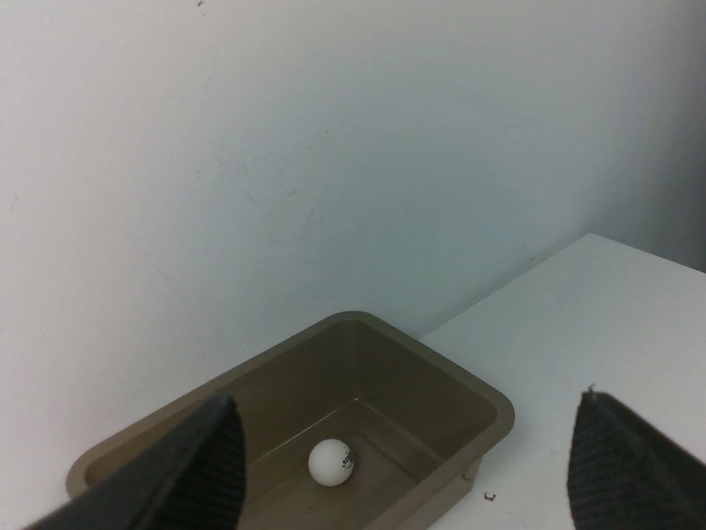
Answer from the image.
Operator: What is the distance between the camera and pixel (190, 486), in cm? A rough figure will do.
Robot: Along the camera's viewing axis, pixel (190, 486) is 9 cm out.
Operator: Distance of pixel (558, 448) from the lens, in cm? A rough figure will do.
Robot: Pixel (558, 448) sits 61 cm from the camera.
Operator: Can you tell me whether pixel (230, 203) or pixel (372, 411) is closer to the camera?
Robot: Measured from the camera, the closer of pixel (230, 203) and pixel (372, 411) is pixel (230, 203).
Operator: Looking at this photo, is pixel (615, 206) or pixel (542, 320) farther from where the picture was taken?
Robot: From the camera's viewpoint, the farther of pixel (615, 206) and pixel (542, 320) is pixel (615, 206).
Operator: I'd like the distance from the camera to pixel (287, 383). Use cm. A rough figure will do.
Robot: Along the camera's viewing axis, pixel (287, 383) is 64 cm out.
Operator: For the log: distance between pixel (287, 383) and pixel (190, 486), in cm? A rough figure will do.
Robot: The estimated distance from pixel (190, 486) to pixel (287, 383) is 56 cm.
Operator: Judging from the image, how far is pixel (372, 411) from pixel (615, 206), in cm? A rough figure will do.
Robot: Taking depth into account, pixel (372, 411) and pixel (615, 206) are 54 cm apart.
